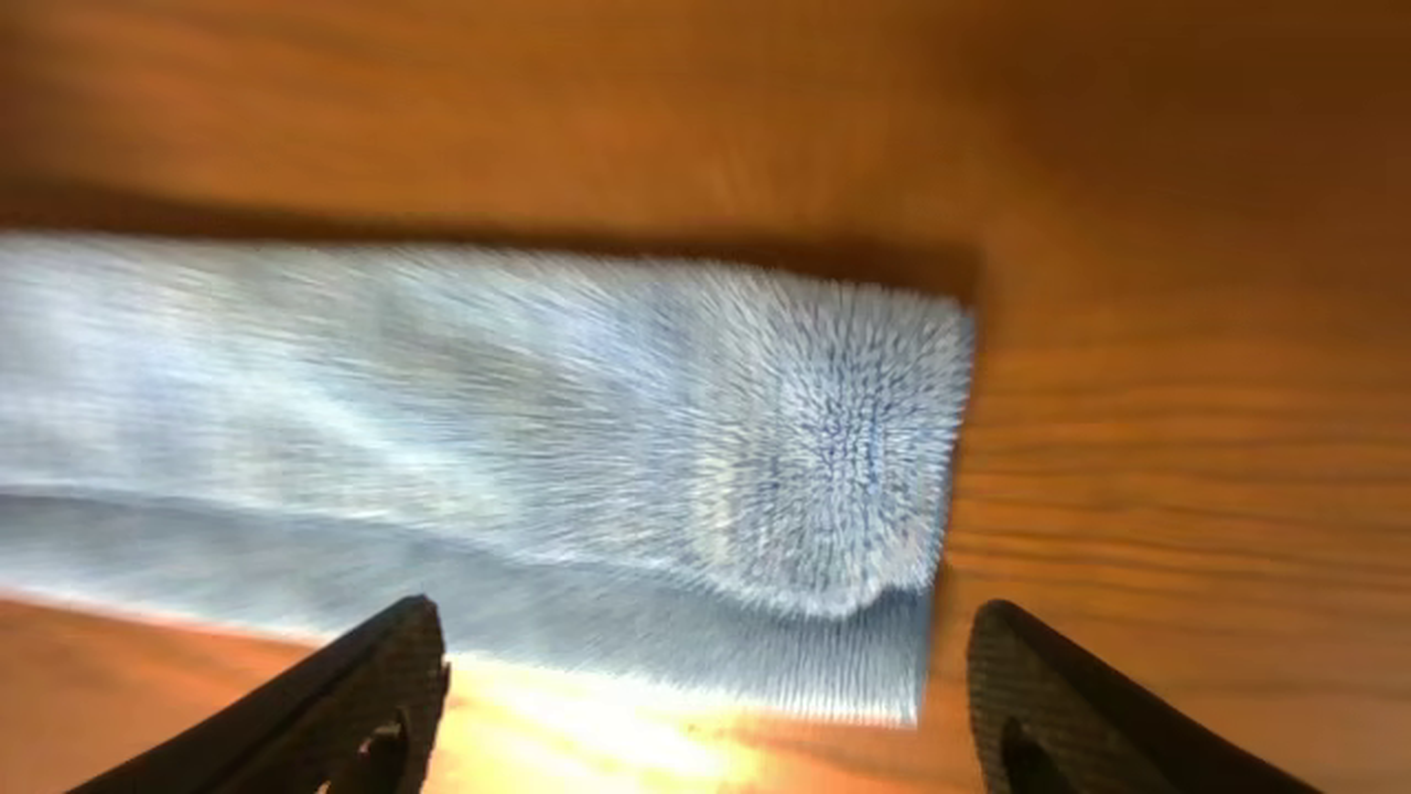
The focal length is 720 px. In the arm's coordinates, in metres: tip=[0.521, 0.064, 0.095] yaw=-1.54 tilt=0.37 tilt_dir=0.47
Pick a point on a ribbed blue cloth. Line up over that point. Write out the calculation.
Ribbed blue cloth: pixel (614, 451)
Going straight down, the gripper lands at: (757, 498)
Gap right in the picture ≈ -0.038 m
Gap up in the picture ≈ 0.010 m
Picture right, in the arm's axes = (cos(yaw), sin(yaw)) = (cos(-1.54), sin(-1.54)) = (0.031, -1.000)
Picture up, in the arm's axes = (-sin(yaw), cos(yaw)) = (1.000, 0.031)
Move = gap right × picture right + gap up × picture up = -0.038 × (0.031, -1.000) + 0.010 × (1.000, 0.031) = (0.009, 0.038) m
Target = tip + move = (0.521, 0.064) + (0.009, 0.038) = (0.530, 0.102) m
Distance to move = √(0.009² + 0.038²) = 0.039 m
Lined up before moving (within 0.02 m)? 0.039 ≥ 0.02, so no
